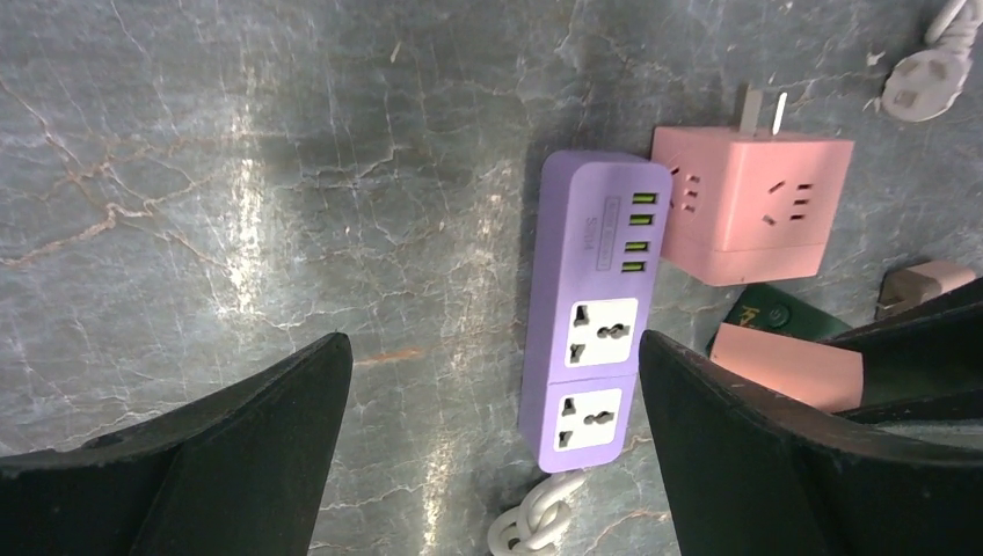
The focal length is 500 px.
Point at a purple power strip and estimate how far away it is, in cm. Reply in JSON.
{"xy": [605, 190], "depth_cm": 20.7}
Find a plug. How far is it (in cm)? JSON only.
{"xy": [759, 180], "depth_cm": 19.2}
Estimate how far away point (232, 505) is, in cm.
8.2
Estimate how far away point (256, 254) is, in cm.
20.5
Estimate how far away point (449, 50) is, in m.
0.197
